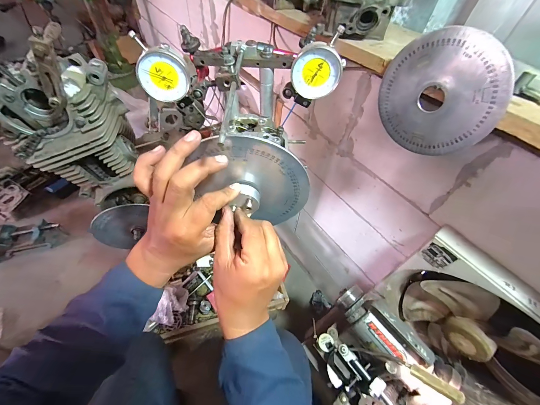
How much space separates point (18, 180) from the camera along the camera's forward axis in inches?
54.37

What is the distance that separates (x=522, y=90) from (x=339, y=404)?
655 mm

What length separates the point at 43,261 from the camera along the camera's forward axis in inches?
49.35

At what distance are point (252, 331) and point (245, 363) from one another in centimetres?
3.2

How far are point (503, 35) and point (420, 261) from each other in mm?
434

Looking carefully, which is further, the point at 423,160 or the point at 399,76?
the point at 423,160

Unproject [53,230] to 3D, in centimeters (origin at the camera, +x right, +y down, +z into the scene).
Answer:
(-118.5, 15.5, 128.3)

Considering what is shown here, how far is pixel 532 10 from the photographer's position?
35.6cm

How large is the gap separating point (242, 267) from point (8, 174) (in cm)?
196.9

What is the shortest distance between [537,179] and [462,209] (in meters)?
0.12

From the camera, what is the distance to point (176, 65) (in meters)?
0.27

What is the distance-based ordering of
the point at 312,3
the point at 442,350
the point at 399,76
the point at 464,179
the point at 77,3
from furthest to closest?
the point at 77,3 > the point at 442,350 > the point at 312,3 > the point at 464,179 > the point at 399,76

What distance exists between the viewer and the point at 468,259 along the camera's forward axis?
434 millimetres

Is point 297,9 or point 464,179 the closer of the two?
point 464,179

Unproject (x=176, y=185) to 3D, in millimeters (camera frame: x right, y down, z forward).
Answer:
(-84, -16, 212)

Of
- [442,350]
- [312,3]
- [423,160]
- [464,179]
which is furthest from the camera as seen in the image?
[442,350]

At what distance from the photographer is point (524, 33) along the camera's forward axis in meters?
0.37

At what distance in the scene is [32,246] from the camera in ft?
4.03

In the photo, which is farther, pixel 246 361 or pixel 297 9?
pixel 297 9

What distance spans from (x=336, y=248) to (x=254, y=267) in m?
0.71

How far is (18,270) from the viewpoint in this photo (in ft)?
3.97

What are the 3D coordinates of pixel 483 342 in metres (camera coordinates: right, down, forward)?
(0.444, 0.292, 0.486)

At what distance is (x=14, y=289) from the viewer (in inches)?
46.68
